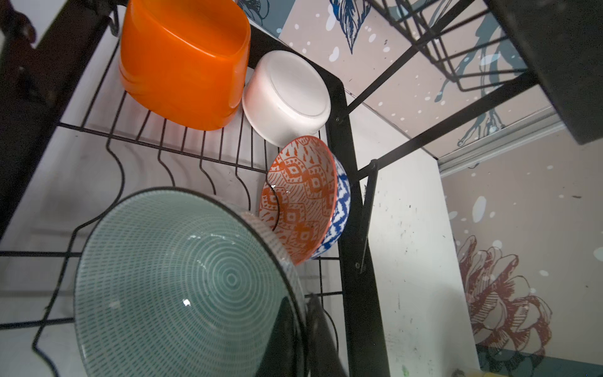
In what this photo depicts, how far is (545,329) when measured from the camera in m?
0.383

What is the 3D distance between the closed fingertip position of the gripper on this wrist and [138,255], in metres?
0.088

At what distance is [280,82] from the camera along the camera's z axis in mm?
236

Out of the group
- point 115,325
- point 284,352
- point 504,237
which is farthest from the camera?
point 504,237

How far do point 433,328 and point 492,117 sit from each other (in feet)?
1.560

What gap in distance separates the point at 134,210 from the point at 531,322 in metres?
0.639

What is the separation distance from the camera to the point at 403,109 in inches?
20.96

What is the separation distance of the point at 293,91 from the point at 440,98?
0.431 meters

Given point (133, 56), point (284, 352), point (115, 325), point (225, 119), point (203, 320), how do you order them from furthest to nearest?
point (225, 119)
point (133, 56)
point (203, 320)
point (115, 325)
point (284, 352)

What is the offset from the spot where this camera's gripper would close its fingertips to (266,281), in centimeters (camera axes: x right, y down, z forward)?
(-1.9, 0.1, 2.9)

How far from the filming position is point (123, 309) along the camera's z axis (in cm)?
11.1

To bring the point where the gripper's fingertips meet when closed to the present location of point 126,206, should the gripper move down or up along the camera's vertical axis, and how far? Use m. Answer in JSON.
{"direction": "up", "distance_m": 0.042}

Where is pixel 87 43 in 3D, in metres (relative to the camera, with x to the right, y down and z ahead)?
(-0.185, -0.115, 0.184)

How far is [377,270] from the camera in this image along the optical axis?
0.328m

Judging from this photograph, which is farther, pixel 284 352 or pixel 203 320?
pixel 203 320

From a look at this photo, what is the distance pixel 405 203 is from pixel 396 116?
235 mm

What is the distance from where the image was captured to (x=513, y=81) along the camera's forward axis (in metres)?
0.148

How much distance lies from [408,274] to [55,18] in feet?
1.601

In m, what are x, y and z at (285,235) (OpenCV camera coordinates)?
(-0.016, 0.053, 0.239)

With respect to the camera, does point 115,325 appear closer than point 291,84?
Yes

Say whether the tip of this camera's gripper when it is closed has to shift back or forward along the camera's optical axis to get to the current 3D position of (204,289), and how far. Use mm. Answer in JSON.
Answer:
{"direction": "forward", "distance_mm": 39}

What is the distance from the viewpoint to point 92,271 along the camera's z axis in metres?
0.101

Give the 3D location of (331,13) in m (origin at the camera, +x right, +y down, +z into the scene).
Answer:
(0.057, -0.295, 0.389)

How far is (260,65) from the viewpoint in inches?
9.07

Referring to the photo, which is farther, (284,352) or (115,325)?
(115,325)

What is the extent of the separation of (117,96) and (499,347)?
2.392 ft

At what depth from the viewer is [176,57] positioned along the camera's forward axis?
16.4cm
